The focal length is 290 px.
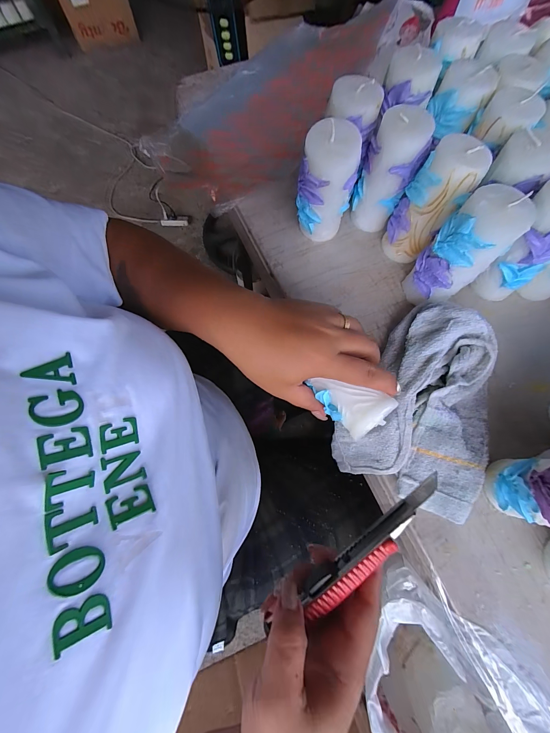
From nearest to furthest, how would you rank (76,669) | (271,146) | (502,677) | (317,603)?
(76,669) → (317,603) → (502,677) → (271,146)

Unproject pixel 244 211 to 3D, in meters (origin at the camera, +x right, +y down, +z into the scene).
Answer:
(-0.038, -0.193, 0.366)

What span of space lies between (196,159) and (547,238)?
0.395 m

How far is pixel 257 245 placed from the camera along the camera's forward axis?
13.76 inches

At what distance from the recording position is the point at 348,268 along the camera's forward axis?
337mm

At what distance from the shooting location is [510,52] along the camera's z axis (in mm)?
293

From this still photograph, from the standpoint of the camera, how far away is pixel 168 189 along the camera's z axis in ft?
4.267

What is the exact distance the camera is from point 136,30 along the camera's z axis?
1.614m

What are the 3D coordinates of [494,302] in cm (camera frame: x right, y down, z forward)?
(24.3, -7.1, 32.6)

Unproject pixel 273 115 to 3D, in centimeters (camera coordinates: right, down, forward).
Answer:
(-0.2, -34.0, 39.9)

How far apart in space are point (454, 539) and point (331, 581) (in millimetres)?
129

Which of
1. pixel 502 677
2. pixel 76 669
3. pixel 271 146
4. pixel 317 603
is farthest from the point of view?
pixel 271 146

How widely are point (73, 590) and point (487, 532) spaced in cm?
30.2

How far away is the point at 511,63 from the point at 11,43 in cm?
248.3

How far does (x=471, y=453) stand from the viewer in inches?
10.18

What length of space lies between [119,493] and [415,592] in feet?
0.941

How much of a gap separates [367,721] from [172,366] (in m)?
0.409

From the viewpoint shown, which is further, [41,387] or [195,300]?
[195,300]

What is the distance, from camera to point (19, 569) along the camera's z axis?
12.4cm

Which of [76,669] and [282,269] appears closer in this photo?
[76,669]

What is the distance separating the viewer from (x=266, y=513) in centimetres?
36.1

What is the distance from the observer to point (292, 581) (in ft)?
0.693

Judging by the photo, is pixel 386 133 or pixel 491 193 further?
pixel 386 133
